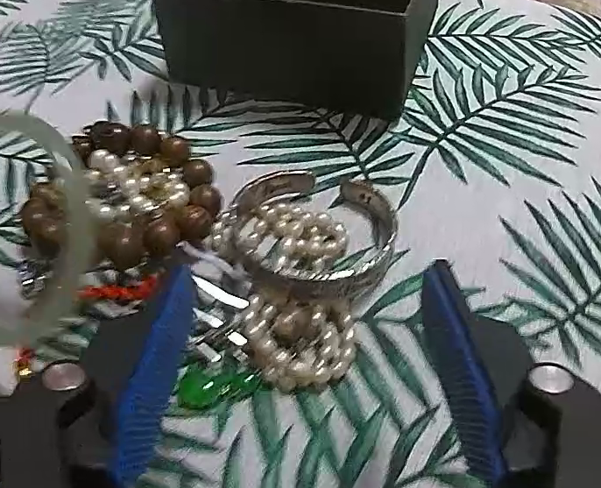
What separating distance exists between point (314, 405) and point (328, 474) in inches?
0.92

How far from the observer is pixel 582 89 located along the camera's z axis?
0.259m

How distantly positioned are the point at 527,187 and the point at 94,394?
0.628 ft

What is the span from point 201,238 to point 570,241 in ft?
0.468

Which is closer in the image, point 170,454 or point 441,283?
point 441,283

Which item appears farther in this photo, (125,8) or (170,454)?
(125,8)

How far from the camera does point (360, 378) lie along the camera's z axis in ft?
0.551

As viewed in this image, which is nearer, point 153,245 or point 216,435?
point 216,435

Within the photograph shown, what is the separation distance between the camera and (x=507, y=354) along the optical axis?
0.303ft

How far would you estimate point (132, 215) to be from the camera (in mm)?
189

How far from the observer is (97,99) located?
271 millimetres

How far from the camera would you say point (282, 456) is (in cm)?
15.3

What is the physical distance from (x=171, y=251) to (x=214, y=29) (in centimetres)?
11.6

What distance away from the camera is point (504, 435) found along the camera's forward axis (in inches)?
2.97

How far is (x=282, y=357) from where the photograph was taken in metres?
0.165

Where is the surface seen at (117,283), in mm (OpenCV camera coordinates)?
(-64, 16, 185)

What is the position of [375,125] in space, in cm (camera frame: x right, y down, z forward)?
(3.5, -5.5, 24.7)

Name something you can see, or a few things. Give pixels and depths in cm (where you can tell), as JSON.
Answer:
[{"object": "small green stone", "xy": [208, 388], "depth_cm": 16.6}, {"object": "brown bead bracelet", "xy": [136, 198]}, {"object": "silver cuff", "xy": [319, 233], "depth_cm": 20.3}]
